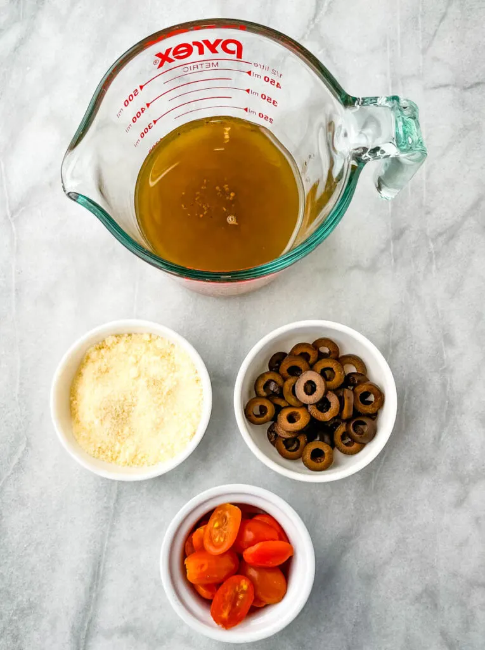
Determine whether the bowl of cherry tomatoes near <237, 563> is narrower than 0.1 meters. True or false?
True.
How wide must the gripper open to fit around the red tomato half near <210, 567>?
Around 0.017 meters.
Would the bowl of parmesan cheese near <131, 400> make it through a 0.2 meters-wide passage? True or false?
True.
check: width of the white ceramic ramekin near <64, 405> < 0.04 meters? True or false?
False.
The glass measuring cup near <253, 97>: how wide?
Around 0.170 meters.
